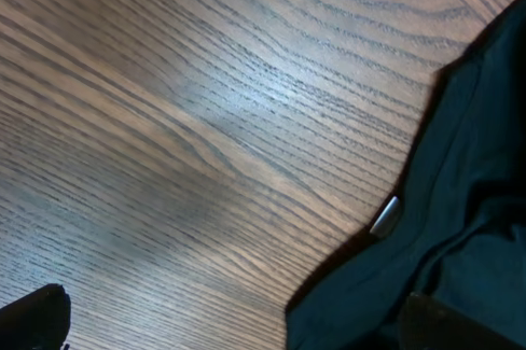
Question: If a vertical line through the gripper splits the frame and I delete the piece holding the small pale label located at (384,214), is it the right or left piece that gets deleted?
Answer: right

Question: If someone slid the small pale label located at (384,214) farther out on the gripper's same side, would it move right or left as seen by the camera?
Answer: right

